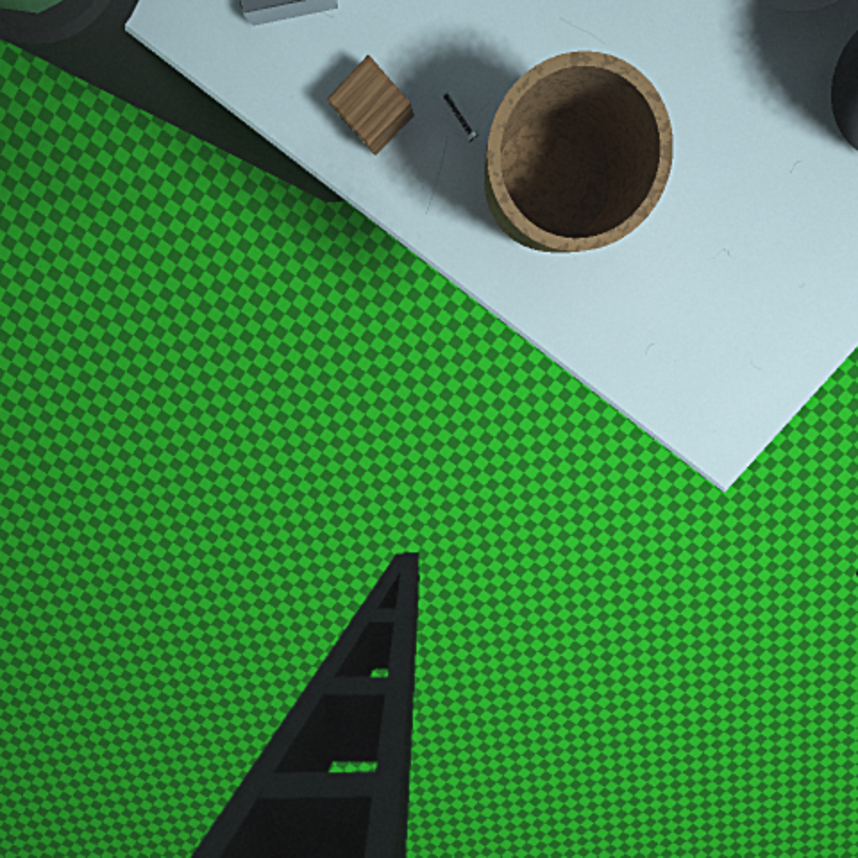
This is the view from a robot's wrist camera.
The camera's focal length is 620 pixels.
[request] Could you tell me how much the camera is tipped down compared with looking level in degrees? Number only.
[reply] 75
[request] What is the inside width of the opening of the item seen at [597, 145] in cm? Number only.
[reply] 5.7
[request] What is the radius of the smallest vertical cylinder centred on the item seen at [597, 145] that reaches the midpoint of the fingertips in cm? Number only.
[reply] 9.6
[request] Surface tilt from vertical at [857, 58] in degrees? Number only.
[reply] 9
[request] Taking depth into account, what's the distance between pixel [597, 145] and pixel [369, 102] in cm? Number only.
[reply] 10.4
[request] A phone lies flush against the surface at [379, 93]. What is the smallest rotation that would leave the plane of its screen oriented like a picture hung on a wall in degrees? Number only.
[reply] 90
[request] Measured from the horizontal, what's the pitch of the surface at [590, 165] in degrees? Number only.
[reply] 0
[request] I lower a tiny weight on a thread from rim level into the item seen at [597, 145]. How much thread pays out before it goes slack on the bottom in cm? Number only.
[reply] 6.9
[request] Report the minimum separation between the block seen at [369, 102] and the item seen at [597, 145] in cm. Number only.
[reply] 3.8
